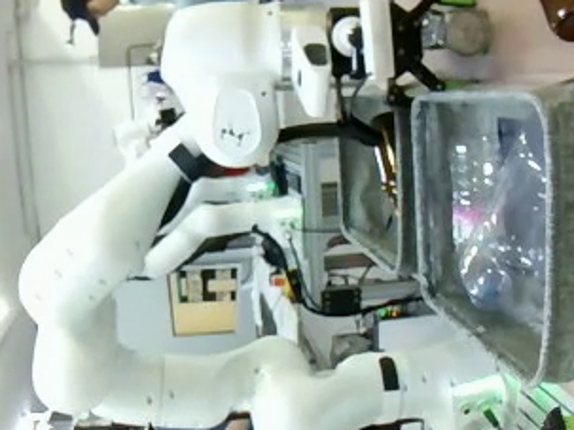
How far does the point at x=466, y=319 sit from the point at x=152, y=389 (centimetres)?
45.0
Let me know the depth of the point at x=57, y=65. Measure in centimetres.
609.3
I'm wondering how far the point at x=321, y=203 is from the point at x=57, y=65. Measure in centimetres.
445.2
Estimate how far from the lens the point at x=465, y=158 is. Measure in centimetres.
69.2
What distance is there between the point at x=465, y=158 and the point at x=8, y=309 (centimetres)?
481.6
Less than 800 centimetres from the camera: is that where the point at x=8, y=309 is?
Yes.
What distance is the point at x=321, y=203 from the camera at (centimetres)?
249.4
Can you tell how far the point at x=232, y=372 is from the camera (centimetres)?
98.2
